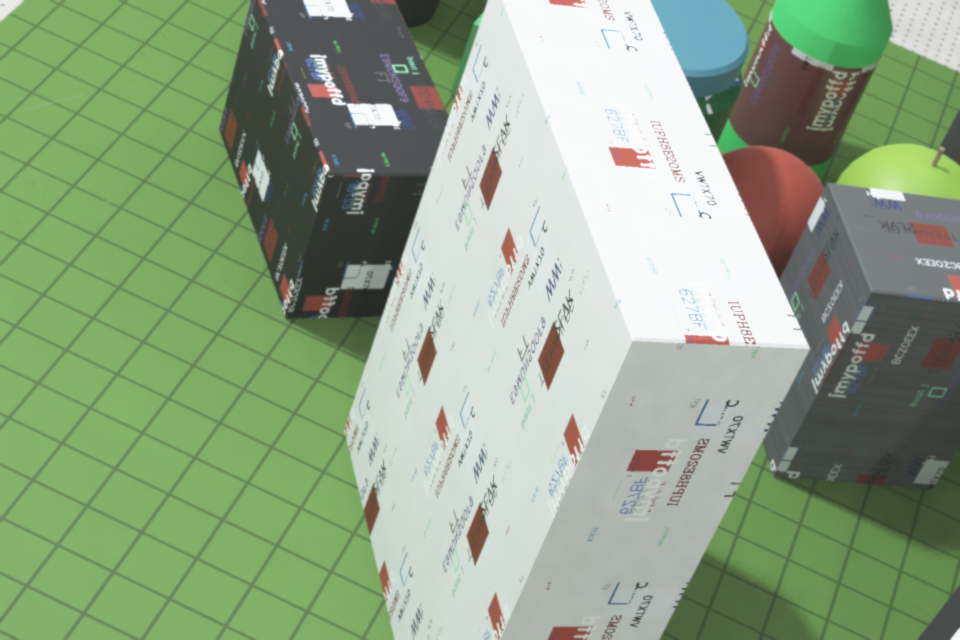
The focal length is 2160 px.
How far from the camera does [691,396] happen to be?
61.9 cm

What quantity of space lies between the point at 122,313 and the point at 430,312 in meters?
0.166

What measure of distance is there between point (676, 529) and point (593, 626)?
0.049 meters

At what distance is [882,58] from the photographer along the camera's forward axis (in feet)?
3.864

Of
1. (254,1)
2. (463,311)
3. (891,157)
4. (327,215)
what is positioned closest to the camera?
(463,311)

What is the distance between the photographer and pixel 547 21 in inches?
27.64

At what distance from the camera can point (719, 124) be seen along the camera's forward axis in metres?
0.907

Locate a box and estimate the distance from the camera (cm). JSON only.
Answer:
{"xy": [873, 341], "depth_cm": 85.4}

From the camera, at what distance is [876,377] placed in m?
0.869

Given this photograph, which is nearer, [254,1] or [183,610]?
[183,610]

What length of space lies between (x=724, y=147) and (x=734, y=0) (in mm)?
145

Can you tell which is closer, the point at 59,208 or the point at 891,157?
the point at 59,208

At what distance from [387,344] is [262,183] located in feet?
0.464

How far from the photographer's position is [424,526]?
2.479ft

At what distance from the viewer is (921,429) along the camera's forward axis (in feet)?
2.938

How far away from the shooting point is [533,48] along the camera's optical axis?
2.257ft

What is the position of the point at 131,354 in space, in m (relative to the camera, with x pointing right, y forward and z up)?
(-0.138, 0.852, -0.014)

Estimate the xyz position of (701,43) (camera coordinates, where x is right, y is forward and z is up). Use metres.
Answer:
(0.092, 0.894, 0.115)
